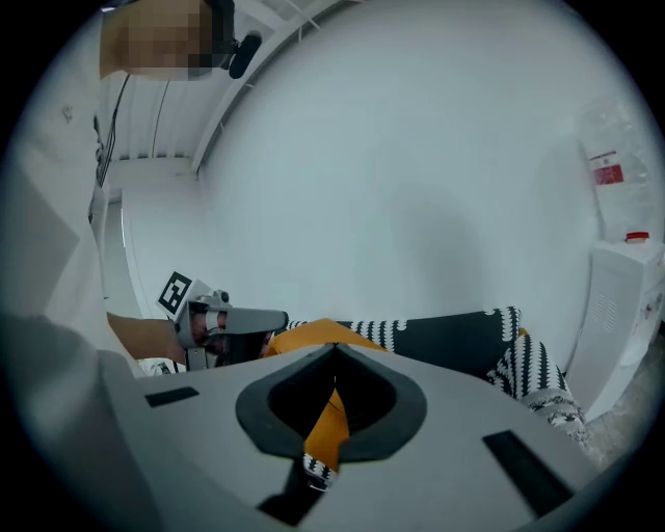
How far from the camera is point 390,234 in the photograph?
67.3cm

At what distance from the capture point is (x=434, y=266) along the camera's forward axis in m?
0.603

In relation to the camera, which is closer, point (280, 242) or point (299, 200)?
point (299, 200)

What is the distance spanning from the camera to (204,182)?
5.362 feet

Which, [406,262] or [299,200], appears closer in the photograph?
[406,262]

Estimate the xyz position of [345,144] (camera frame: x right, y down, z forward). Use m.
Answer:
(0.055, -0.608, 0.664)

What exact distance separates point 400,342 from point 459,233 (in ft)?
1.812

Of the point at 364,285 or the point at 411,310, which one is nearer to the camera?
the point at 411,310

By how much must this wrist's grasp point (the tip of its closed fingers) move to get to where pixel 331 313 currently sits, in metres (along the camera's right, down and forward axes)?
(-0.009, 0.238, 0.855)

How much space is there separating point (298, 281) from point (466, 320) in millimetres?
963

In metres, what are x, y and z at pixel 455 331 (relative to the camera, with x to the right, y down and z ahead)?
(0.522, 0.280, 0.549)

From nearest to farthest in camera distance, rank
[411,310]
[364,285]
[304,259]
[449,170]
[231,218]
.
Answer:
[449,170] → [411,310] → [364,285] → [304,259] → [231,218]

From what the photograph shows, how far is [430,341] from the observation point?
1.977 ft

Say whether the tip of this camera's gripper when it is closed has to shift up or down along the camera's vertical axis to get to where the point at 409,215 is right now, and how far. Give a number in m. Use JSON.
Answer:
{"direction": "up", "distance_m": 0.271}

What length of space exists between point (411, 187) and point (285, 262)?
886 millimetres

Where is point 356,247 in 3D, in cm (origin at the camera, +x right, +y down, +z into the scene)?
(11.2, -9.6, 77.3)

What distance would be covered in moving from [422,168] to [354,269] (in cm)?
56.0

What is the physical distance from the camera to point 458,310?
576mm

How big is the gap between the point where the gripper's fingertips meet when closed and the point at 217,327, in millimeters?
154

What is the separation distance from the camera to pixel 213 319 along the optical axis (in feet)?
0.542

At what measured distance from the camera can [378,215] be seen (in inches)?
26.77

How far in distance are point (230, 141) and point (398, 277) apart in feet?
6.443

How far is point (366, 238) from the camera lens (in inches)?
29.03

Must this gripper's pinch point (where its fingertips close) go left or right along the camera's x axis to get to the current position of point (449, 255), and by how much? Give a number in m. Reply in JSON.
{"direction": "right", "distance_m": 0.479}

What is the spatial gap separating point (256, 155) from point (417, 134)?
1.144m

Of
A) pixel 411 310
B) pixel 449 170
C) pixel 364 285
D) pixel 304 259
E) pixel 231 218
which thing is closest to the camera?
pixel 449 170

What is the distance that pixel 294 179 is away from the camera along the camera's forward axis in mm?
872
